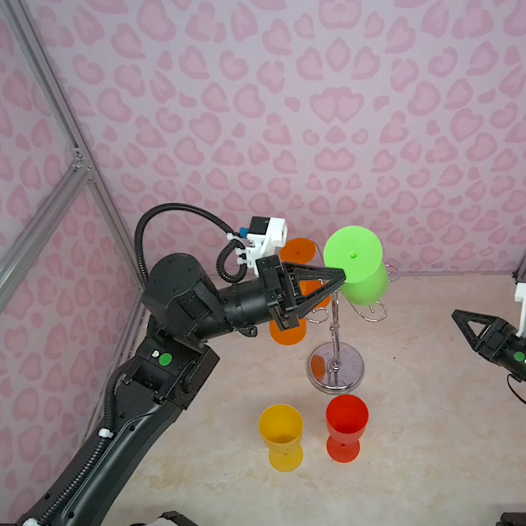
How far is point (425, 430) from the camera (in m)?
0.918
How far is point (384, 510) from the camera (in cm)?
81.3
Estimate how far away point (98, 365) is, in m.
1.034
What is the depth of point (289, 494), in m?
0.831
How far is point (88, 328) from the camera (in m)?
0.996
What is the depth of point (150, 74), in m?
0.833
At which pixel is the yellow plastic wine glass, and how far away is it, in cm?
(281, 425), 80.8 cm
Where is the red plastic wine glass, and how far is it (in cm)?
(347, 416), 77.1 cm
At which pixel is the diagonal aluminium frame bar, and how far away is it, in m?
(42, 224), 0.779 m
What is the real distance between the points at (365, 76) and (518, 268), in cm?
75.7
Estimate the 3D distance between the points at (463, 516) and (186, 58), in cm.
109.9
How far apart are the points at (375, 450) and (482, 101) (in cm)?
81.1
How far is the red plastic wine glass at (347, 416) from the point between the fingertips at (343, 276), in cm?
36.6
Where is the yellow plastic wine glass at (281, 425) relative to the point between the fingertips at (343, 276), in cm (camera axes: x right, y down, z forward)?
-10.1, 27.9, 30.3
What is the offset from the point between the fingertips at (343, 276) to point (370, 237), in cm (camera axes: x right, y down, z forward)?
3.4, -5.0, -0.2
